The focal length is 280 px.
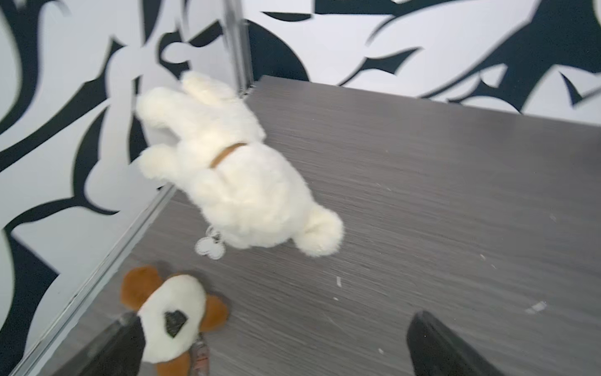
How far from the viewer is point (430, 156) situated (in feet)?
1.40

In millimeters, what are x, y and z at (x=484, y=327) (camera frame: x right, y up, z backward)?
(166, -119, -284)

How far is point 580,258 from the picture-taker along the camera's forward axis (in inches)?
12.96

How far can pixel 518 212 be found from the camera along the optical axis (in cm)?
36.5

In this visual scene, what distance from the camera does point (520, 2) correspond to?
1.434 feet

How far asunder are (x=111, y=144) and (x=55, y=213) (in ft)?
0.34

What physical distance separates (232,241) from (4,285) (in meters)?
0.24

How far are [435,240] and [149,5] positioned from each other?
0.47 meters

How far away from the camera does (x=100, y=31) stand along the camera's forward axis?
0.30 meters

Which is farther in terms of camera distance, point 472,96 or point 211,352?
point 472,96

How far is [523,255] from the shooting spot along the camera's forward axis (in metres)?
0.33

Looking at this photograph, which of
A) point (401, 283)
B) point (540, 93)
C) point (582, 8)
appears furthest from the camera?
point (540, 93)

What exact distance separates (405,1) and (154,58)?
0.41 metres

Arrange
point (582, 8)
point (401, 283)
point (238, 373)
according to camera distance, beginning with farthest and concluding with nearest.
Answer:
point (582, 8), point (401, 283), point (238, 373)

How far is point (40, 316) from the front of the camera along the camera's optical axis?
0.31 metres

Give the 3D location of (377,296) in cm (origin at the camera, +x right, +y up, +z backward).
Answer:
(7.6, -10.1, -29.9)

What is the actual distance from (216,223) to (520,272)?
0.31m

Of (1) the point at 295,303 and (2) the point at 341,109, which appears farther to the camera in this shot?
(2) the point at 341,109

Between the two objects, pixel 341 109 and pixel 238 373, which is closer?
pixel 238 373

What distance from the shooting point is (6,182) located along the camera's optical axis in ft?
0.81

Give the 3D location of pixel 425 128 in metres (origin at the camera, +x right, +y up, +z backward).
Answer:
(0.197, 0.091, -0.468)

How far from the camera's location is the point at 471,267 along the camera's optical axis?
1.050ft

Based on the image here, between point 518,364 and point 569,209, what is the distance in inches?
7.96
